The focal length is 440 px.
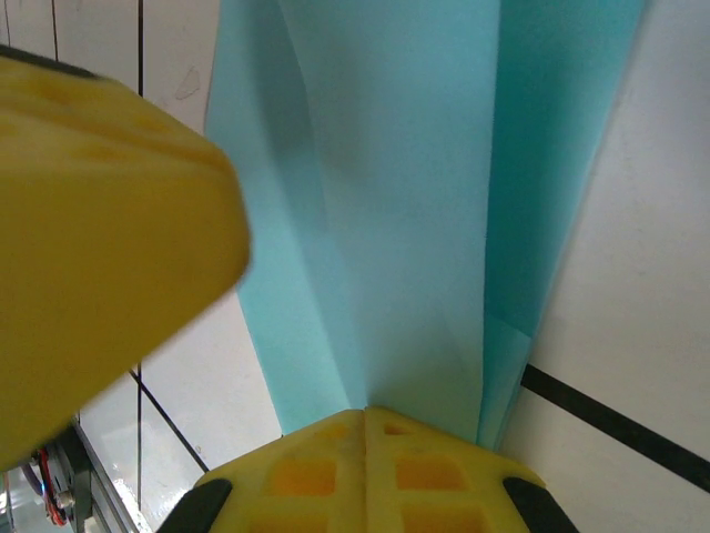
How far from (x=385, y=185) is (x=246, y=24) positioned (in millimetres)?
58

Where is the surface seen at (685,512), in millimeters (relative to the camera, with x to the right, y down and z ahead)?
(44, 32, 57)

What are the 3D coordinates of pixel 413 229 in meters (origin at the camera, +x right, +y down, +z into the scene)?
(0.011, -0.008, 0.081)

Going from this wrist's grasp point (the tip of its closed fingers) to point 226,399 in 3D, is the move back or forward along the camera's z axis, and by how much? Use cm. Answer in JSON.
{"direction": "forward", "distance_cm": 4.8}

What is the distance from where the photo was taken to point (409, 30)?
7.3 centimetres

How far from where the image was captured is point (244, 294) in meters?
0.124

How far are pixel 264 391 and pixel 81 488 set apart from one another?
25.3cm

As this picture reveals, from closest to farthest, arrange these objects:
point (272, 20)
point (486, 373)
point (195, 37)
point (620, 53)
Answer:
point (620, 53) → point (486, 373) → point (272, 20) → point (195, 37)

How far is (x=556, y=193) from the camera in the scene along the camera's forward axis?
0.205ft

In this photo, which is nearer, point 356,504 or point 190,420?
point 356,504

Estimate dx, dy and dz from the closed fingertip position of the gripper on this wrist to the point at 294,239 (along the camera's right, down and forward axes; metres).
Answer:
(-0.017, -0.042, 0.013)

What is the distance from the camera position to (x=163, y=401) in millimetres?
180

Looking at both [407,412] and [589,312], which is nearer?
[589,312]

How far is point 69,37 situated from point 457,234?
21.3cm

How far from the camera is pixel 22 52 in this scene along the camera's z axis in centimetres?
7.0

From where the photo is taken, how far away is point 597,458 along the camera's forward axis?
6.4 centimetres

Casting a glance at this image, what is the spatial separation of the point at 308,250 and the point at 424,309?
0.034 meters

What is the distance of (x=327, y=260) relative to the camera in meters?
0.099

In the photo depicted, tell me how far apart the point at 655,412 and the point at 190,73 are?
136mm

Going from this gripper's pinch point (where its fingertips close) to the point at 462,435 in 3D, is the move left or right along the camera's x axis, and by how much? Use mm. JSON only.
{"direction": "right", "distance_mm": 18}

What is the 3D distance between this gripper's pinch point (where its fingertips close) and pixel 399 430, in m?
0.016

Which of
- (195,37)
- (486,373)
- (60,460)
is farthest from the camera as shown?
(60,460)

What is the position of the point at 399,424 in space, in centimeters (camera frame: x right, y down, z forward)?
(0.8, 2.9, 8.1)

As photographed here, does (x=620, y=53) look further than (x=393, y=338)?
No

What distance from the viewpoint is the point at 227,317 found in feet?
0.434

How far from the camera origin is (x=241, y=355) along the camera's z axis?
0.130 m

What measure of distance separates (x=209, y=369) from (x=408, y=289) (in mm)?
91
